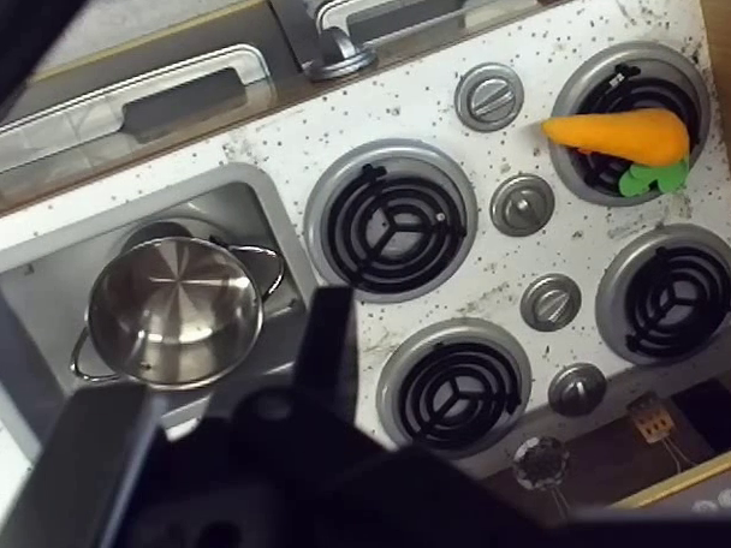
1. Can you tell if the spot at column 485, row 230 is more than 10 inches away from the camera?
Yes.
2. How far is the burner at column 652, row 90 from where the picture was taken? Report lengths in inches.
25.6
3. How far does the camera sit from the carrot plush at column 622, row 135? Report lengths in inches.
24.8
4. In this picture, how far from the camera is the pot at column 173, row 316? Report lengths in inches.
27.8
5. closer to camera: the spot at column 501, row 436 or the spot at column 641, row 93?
spot at column 641, row 93
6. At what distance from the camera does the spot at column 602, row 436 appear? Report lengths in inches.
30.5
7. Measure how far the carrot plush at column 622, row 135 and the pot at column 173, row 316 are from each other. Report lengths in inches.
14.6
